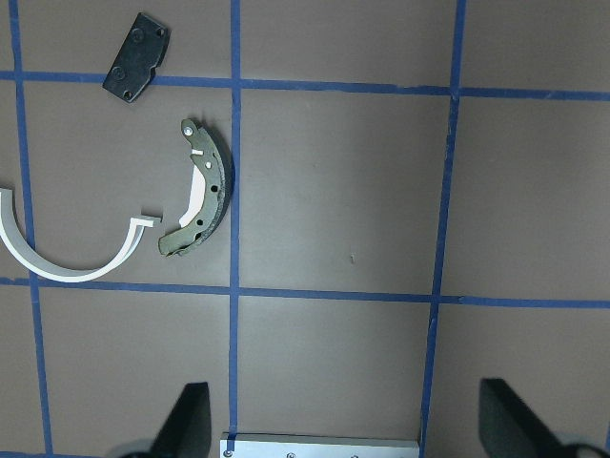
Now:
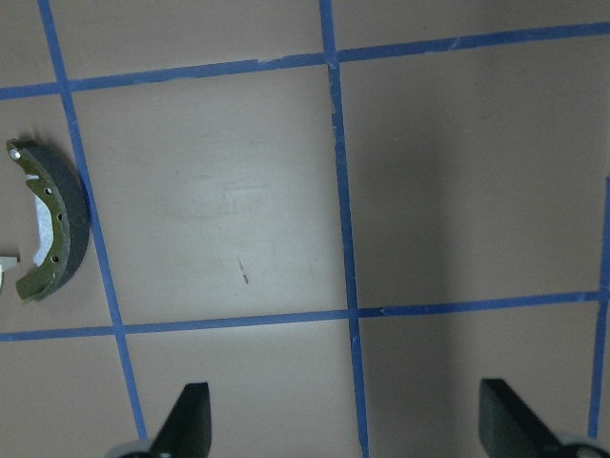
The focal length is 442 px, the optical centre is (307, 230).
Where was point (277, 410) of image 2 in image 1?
[356, 377]
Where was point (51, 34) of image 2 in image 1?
[235, 40]
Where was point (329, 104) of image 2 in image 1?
[446, 127]
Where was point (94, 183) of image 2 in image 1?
[243, 164]
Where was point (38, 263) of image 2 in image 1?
[183, 225]
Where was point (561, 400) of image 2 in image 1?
[591, 392]
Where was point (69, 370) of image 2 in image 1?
[182, 322]
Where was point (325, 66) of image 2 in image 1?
[449, 97]
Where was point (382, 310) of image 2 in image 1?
[459, 299]
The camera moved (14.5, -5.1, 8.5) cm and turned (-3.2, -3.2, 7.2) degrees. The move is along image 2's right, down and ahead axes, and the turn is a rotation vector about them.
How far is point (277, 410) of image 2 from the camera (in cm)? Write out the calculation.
Same point in image 1: (356, 377)
Lens distortion: small
Without the rotation = (356, 377) rotated by (3.2, 3.2, -7.2) degrees = (397, 343)
Parallax in x = 397 - 277 = 120 px
Pixels from centre = 397 - 307 = 90 px
Depth = (focal length * move right - pixels from centre * move ahead) / parallax = (442 * 14.5 - 90 * 8.5) / 120 = (6409 - 765) / 120 = 5644 / 120 = 47.0 cm
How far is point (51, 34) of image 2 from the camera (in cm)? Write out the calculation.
Same point in image 1: (235, 40)
Lens distortion: small
Without the rotation = (235, 40) rotated by (3.2, 3.2, -7.2) degrees = (233, 21)
Parallax in x = 233 - 51 = 182 px
Pixels from centre = 233 - 307 = -74 px
Depth = (focal length * move right - pixels from centre * move ahead) / parallax = (442 * 14.5 - (-74) * 8.5) / 182 = (6409 - (-629)) / 182 = 7038 / 182 = 38.7 cm
